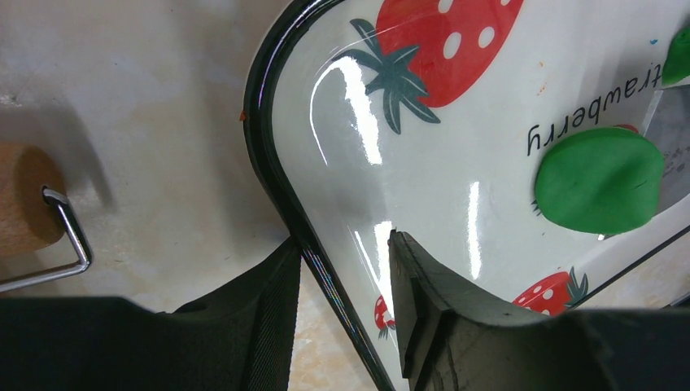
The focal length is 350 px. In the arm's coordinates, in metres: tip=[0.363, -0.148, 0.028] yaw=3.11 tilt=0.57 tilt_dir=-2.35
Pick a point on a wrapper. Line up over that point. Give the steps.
Wrapper: pixel (674, 151)
Going straight down, the gripper lands at: (345, 233)
Gap right in the image ~ 0.241 m
Gap up in the image ~ 0.006 m
Image right, in the arm's axes = (cos(yaw), sin(yaw)) = (cos(3.11), sin(3.11)) = (-1.000, 0.032)
Image up, in the arm's axes = (-sin(yaw), cos(yaw)) = (-0.032, -1.000)
Move = gap right * image right + gap up * image up = 0.241 * (-1.000, 0.032) + 0.006 * (-0.032, -1.000) = (-0.241, 0.002) m
Target = tip + move = (0.363, -0.148) + (-0.241, 0.002) = (0.122, -0.146) m
Distance to move = sqrt((-0.241)**2 + 0.002**2) = 0.241 m
Lined up to begin with (within 0.02 m)? 0.241 >= 0.02, so no
